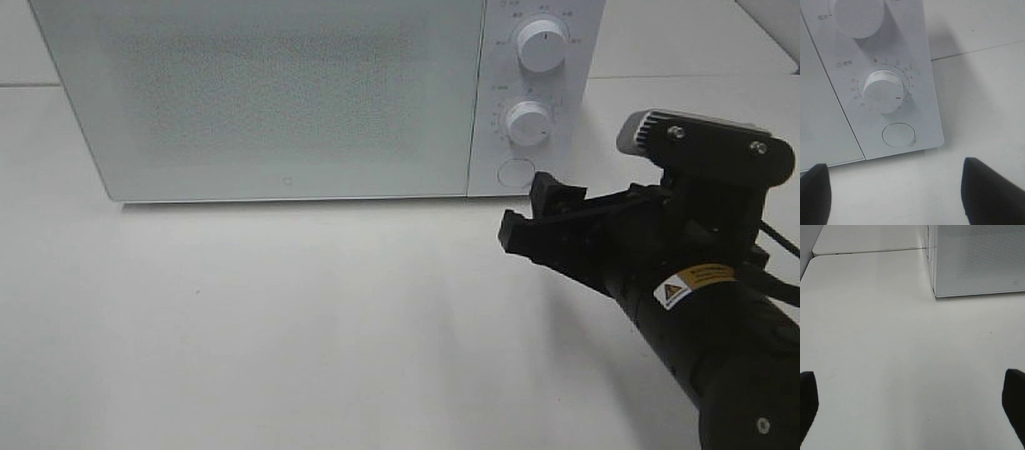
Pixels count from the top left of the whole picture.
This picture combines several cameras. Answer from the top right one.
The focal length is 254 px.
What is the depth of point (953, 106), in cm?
36.8
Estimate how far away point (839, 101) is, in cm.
25.3
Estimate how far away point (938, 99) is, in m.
0.389
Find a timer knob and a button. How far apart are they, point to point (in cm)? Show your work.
Timer knob: at (883, 91), depth ≈ 22.3 cm
Button: at (898, 135), depth ≈ 27.4 cm
Gap in the image plane ≈ 4.6 cm
Depth gap = 27.4 - 22.3 = 5.1 cm
Straight-line distance = √(gap in the image plane² + depth gap²) = √(4.6² + 5.1²) = 6.9 cm
